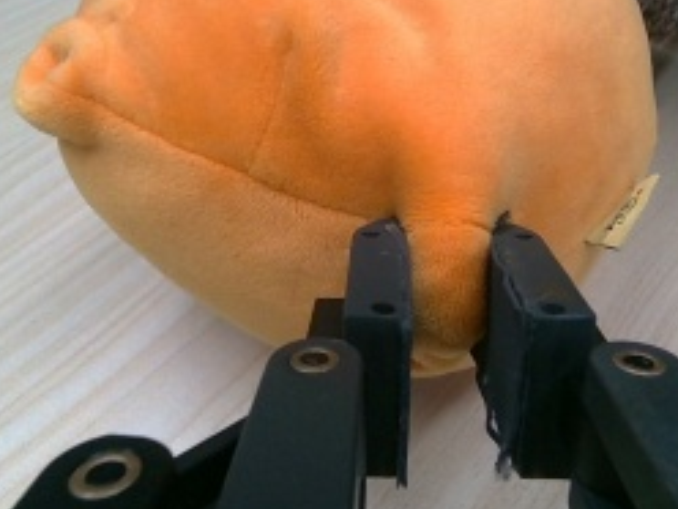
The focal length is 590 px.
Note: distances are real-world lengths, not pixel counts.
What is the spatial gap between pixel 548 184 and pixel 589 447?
0.158 feet

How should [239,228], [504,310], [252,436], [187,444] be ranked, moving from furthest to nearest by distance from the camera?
[187,444]
[239,228]
[504,310]
[252,436]

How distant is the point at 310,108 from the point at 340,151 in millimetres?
10

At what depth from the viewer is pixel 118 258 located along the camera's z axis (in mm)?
195

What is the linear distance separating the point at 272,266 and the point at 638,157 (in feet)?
0.266

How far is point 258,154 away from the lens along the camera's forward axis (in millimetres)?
107

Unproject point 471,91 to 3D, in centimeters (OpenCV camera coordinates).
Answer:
(2.1, -2.5, 9.1)

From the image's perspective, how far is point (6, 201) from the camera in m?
0.220

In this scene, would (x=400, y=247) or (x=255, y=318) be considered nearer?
(x=400, y=247)

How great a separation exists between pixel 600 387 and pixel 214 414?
0.112 m

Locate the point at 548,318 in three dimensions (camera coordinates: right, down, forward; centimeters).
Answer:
(2.6, 0.8, 7.2)

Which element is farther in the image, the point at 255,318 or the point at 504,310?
the point at 255,318

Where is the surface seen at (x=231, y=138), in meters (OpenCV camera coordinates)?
(-0.020, -0.021, 0.111)

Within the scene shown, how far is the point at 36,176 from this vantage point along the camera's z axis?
0.747 ft

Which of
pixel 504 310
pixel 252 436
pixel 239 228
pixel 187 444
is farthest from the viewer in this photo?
pixel 187 444

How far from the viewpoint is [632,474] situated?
0.058 m

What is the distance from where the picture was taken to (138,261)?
7.63 inches

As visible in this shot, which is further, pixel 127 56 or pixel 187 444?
pixel 187 444

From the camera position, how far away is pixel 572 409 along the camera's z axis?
0.076m

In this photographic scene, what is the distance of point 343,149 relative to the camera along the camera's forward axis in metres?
0.095

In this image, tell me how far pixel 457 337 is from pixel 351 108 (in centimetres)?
4.0

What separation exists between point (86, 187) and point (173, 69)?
0.029 m

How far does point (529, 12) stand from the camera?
93mm
